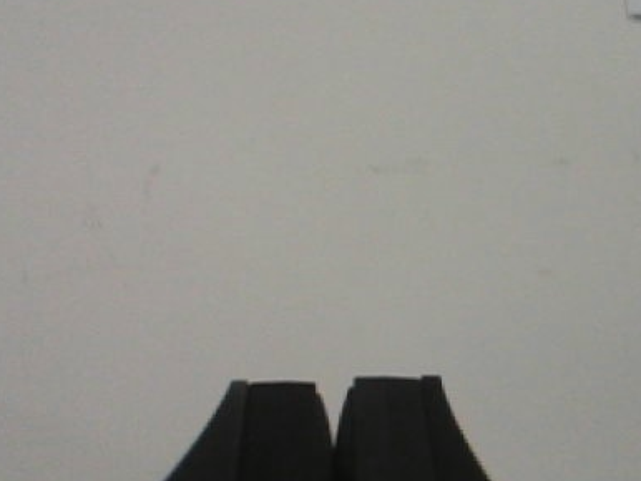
- est. distance the spot at (x=331, y=57) to the spot at (x=120, y=420) (millimeters): 409
- the spot at (x=552, y=140) distance from the spot at (x=210, y=70) (millimeters): 366
- measured depth of the spot at (x=120, y=420) (millimeters): 753
- the spot at (x=331, y=57) depth (millimeters): 830
